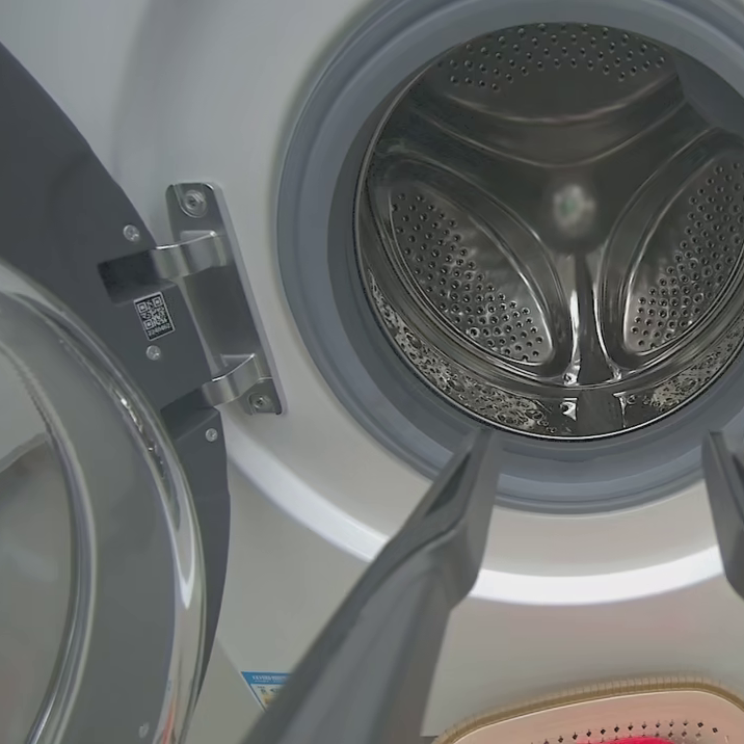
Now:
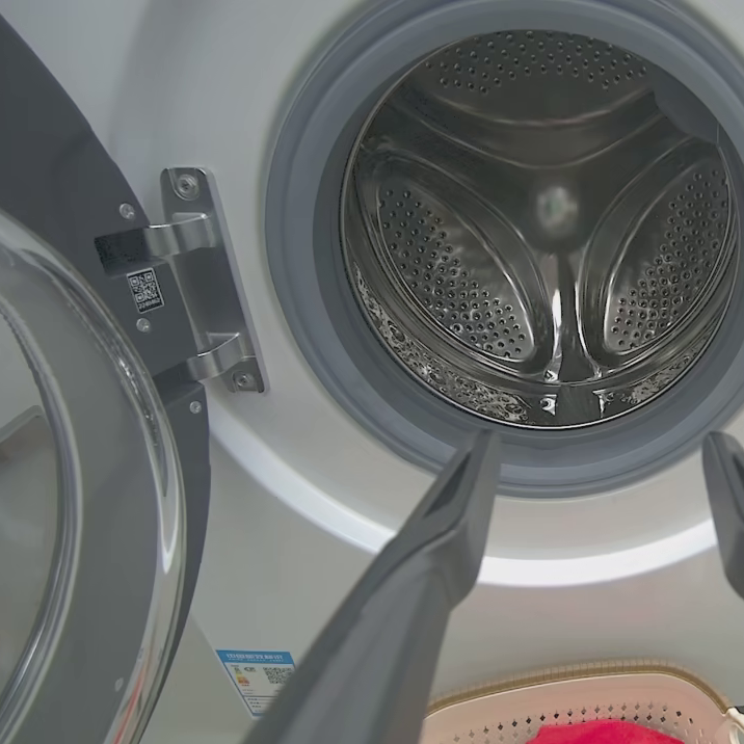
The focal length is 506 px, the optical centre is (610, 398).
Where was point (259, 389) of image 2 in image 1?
[276, 410]
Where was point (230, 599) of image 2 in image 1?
[253, 621]
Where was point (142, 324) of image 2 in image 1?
[152, 352]
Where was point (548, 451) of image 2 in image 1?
[573, 464]
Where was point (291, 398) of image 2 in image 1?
[309, 418]
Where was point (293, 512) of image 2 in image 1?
[315, 536]
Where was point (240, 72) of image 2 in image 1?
[245, 78]
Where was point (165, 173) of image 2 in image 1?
[171, 189]
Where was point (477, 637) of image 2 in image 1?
[506, 655]
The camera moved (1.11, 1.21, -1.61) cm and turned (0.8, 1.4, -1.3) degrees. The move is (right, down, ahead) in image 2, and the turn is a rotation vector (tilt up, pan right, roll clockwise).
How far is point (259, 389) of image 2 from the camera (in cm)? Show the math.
Same point in image 1: (276, 410)
Lens distortion: too large to triangulate
Estimated depth: about 30.5 cm
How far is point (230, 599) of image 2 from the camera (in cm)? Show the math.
Same point in image 1: (253, 621)
Lens distortion: too large to triangulate
Estimated depth: about 35.9 cm
